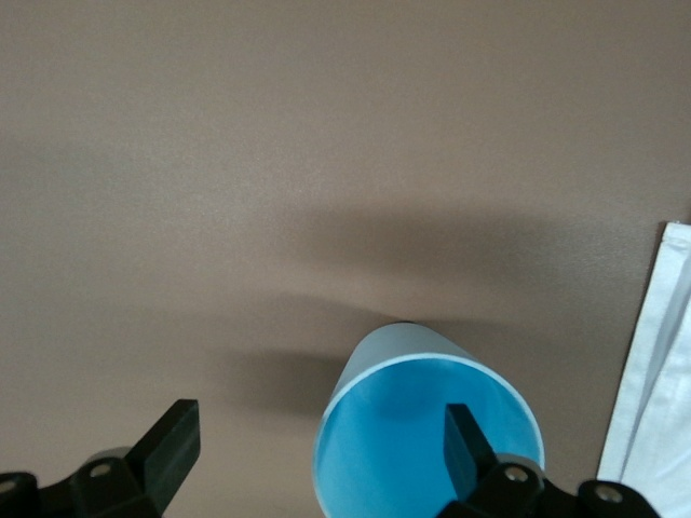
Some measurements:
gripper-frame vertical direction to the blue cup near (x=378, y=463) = down
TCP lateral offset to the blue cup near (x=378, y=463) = 2 cm right
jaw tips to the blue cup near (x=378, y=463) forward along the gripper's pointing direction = 2 cm
